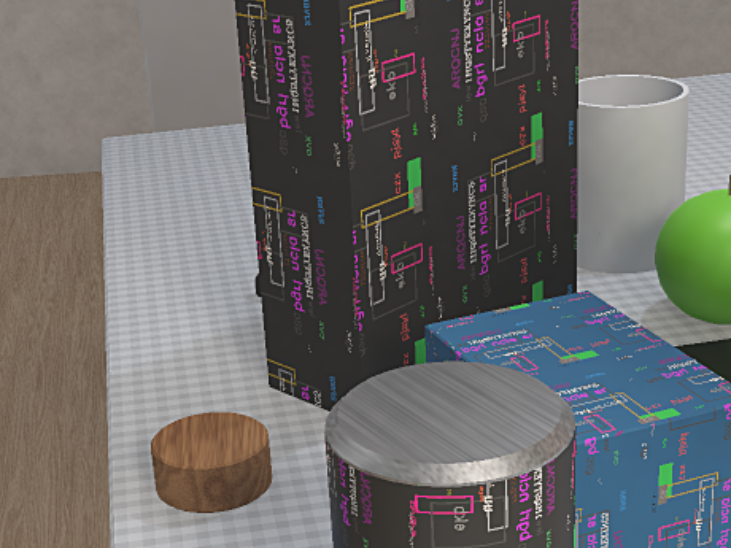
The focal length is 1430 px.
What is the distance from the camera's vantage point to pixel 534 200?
2.310 ft

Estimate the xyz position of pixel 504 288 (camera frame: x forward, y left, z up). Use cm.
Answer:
(70.2, -6.8, -0.7)

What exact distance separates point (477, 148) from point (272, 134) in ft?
0.320

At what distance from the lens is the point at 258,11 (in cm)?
61.5

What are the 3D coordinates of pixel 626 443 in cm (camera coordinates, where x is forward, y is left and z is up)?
(47.3, -8.6, -5.6)

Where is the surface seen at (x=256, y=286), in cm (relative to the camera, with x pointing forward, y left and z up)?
(79.6, 6.1, -0.7)

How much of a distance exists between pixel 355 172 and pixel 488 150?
0.290ft

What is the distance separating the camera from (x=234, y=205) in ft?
3.131

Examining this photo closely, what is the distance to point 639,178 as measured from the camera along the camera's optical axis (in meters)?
0.785

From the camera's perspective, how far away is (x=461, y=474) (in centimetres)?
39.0

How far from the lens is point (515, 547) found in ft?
1.315

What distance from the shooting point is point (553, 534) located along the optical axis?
0.410 metres

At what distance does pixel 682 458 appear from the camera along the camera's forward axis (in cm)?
48.4

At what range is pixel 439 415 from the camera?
1.373 feet
